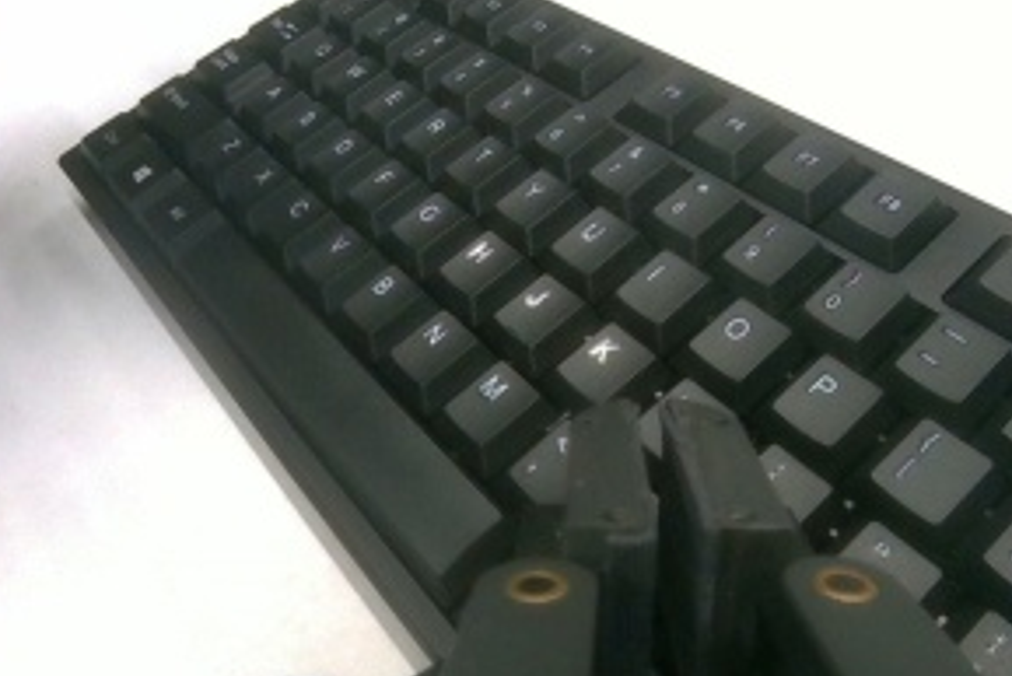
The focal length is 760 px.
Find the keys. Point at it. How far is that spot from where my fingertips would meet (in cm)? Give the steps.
Where the fingertips would meet: at (640, 454), depth ≈ 11.2 cm
Keys: at (702, 201), depth ≈ 15.2 cm
Ahead = object depth − fingertip depth = 15.2 − 11.2 = 4.0 cm
Right of the fingertips ≈ 1.5 cm
Down from the fingertips ≈ -4.8 cm
Total distance = √(ahead² + right² + down²) = √(4.0² + 1.5² + (-4.8)²) = 6.4 cm
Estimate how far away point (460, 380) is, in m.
0.143
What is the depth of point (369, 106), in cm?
19.1
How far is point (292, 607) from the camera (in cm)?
14.5
